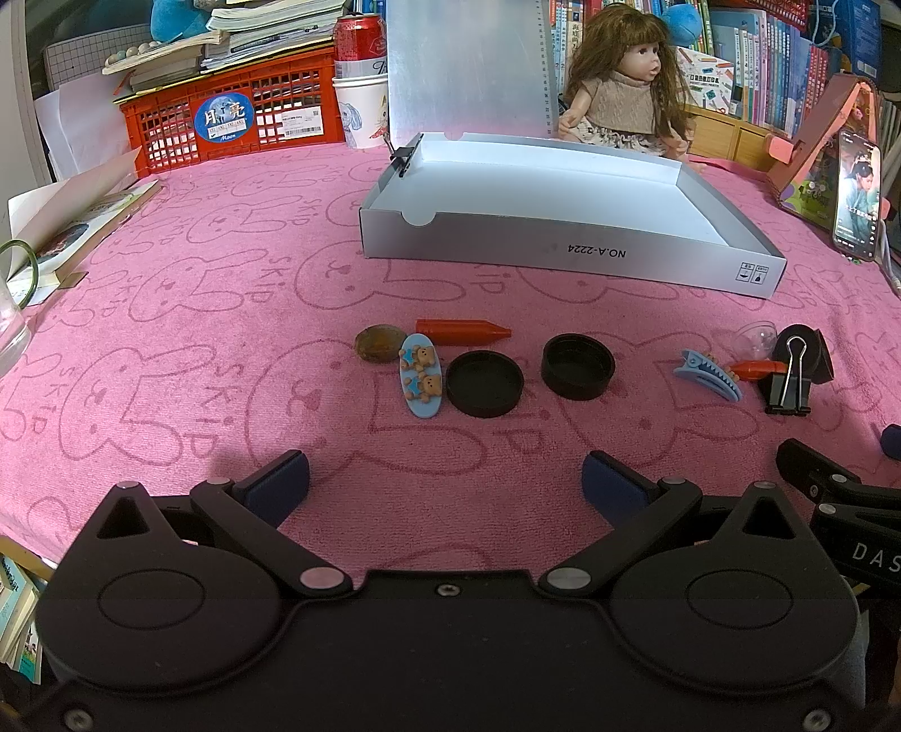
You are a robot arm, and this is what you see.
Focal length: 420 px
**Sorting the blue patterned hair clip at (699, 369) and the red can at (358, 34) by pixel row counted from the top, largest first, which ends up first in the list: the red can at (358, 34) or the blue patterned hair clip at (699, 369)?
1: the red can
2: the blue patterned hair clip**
2

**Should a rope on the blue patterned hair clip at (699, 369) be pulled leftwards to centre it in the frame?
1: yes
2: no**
1

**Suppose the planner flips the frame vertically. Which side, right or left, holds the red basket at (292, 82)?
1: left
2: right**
1

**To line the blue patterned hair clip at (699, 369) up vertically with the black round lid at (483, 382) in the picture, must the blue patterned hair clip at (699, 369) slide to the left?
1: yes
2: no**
1

